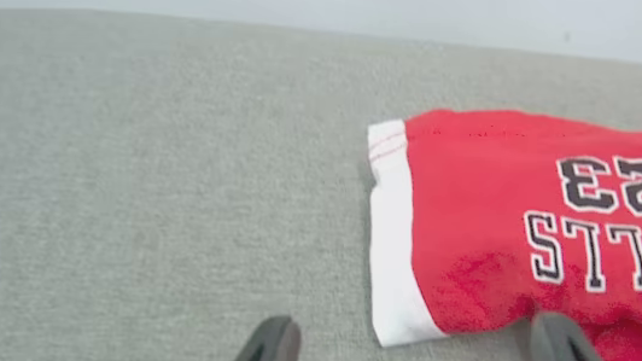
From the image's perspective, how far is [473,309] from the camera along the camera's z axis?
0.589 feet

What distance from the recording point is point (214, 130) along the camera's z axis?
10.96 inches

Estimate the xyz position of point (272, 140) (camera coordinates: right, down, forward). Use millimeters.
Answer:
(-22, -17, 274)

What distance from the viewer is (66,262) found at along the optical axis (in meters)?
0.22

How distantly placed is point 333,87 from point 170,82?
8.1 cm

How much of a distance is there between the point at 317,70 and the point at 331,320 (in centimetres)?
16.7

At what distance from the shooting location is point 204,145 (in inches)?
10.64

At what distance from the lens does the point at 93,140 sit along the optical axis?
27.3cm

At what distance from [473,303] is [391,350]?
3.0cm

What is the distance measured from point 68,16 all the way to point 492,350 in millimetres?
318

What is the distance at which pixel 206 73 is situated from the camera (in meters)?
0.32

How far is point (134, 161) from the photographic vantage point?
261 mm

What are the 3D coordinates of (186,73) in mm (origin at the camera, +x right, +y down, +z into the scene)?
(-68, -54, 323)

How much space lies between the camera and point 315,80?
0.32m

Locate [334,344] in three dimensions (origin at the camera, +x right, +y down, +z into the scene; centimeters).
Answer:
(0.4, 5.3, 18.7)

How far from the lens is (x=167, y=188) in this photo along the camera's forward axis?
0.25 metres

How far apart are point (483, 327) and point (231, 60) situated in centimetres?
21.2
